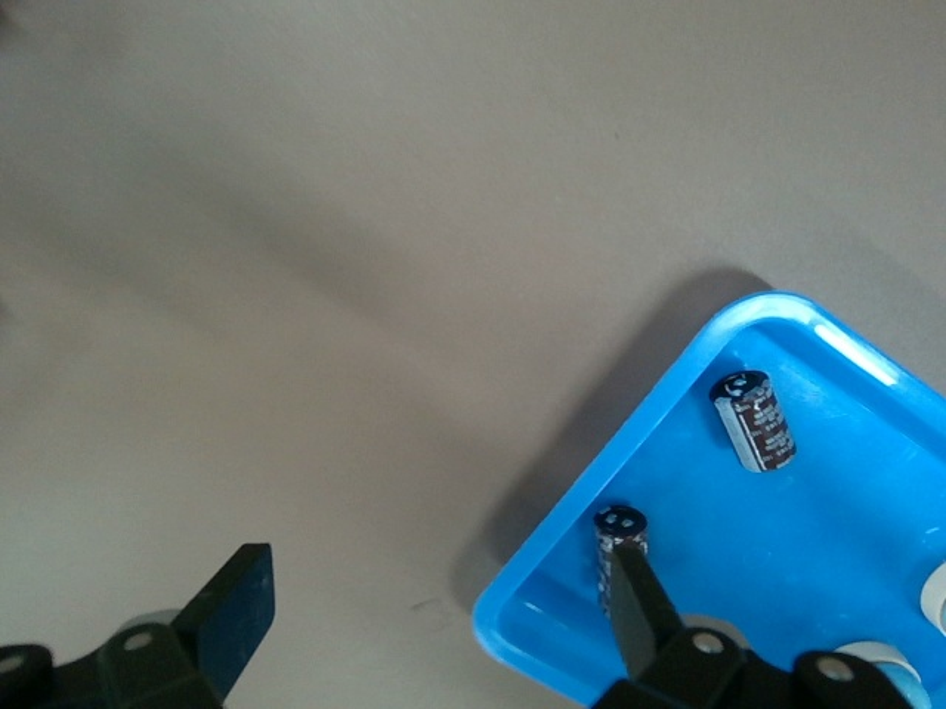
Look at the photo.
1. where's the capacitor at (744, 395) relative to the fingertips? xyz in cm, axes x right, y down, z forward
(14.1, -4.5, 11.6)
